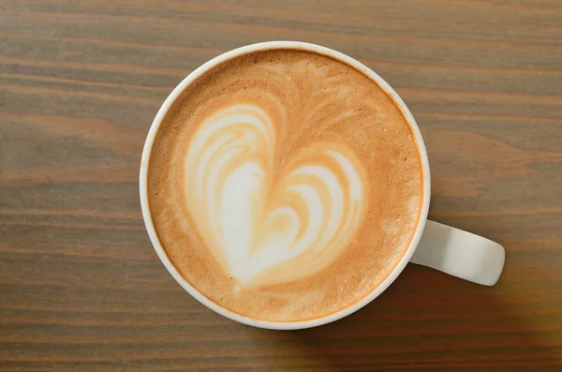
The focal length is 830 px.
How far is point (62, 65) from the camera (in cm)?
30.0
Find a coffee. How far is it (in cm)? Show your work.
Pixel: (285, 186)
Endpoints: (152, 150), (418, 219)
Apparent size = sqrt((418 - 152)^2 + (219 - 150)^2) = 275 px
Real size ≈ 8.7 cm
Distance = focal length * real size / apparent size = 830 * 8.7 / 275 = 26.3 cm
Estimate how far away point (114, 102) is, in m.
0.300
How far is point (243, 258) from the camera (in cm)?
26.4
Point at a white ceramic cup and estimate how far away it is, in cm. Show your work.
Pixel: (421, 246)
Endpoints: (148, 134), (502, 269)
Apparent size = sqrt((502 - 148)^2 + (269 - 134)^2) = 379 px
Real size ≈ 12.6 cm
Distance = focal length * real size / apparent size = 830 * 12.6 / 379 = 27.6 cm
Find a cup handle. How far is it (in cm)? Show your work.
Pixel: (460, 254)
Endpoints: (420, 241), (502, 267)
Apparent size = sqrt((502 - 420)^2 + (267 - 241)^2) = 86 px
Real size ≈ 2.9 cm
Distance = focal length * real size / apparent size = 830 * 2.9 / 86 = 28.0 cm
